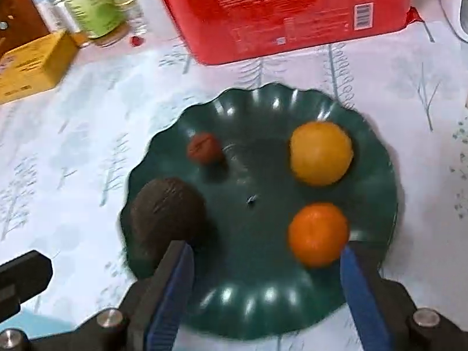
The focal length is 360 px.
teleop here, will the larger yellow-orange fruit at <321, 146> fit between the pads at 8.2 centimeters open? yes
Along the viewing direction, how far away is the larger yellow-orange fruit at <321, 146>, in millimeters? around 276 millimeters
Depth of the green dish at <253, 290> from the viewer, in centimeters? around 26.4 centimeters
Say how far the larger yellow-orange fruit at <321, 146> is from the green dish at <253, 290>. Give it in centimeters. around 12.5 centimeters
